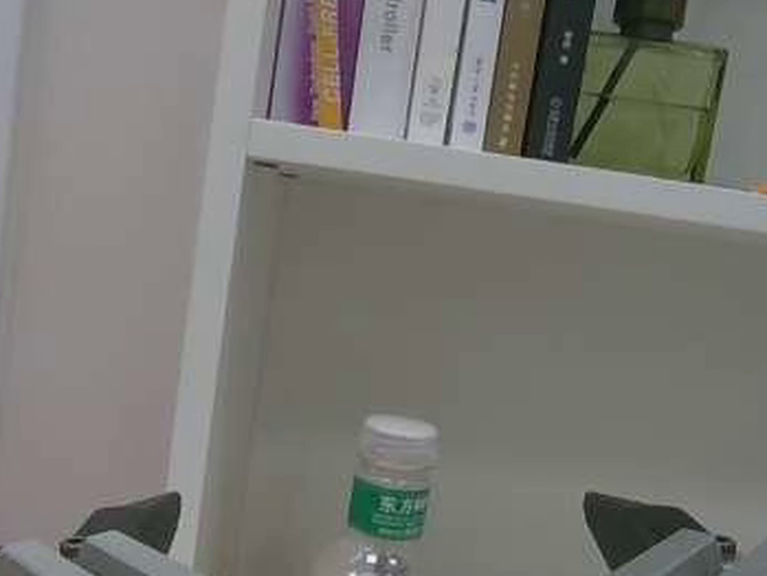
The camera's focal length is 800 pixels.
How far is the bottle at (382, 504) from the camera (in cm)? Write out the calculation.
Physical span: about 3.9 cm
Edges: (350, 495), (426, 517)
Apparent span = sqrt((426 - 350)^2 + (517 - 495)^2) = 79 px
Depth = focal length * physical span / apparent span = 800 * 3.9 / 79 = 39.5 cm
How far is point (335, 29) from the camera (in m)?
0.397
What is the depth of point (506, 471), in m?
0.578
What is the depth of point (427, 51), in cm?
39.3
